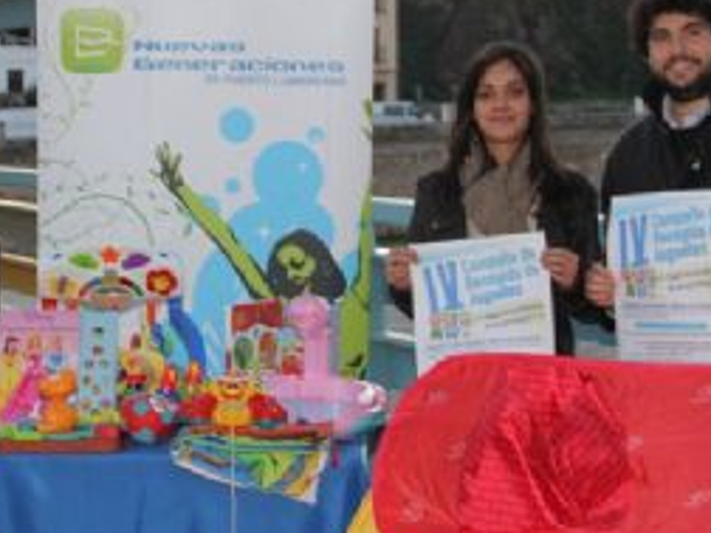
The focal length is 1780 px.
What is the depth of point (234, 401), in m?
3.23
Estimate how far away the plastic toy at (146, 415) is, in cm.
329.3
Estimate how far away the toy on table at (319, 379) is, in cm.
332.4
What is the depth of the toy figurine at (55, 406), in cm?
327.9
